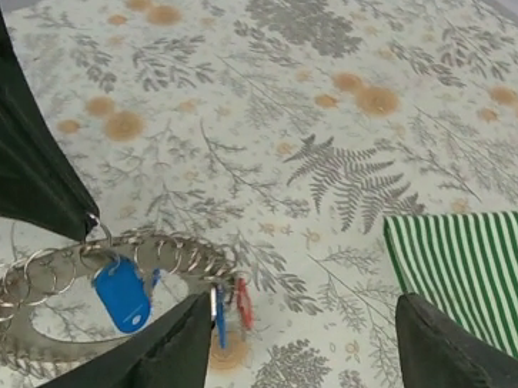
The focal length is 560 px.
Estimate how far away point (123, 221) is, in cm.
50.0
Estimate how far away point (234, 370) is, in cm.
43.0
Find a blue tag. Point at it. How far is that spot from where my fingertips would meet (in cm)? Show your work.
Where the fingertips would meet: at (305, 304), depth: about 14.9 cm
Blue tag: at (117, 284), depth: about 26.9 cm
Ahead = object depth - fingertip depth = 26.9 - 14.9 = 12.0 cm
Right of the fingertips: about -9.1 cm
Down from the fingertips: about 0.6 cm
Straight-line distance = sqrt(ahead^2 + right^2 + down^2) = sqrt(12.0^2 + (-9.1)^2 + 0.6^2) = 15.1 cm
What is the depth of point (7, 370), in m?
0.421
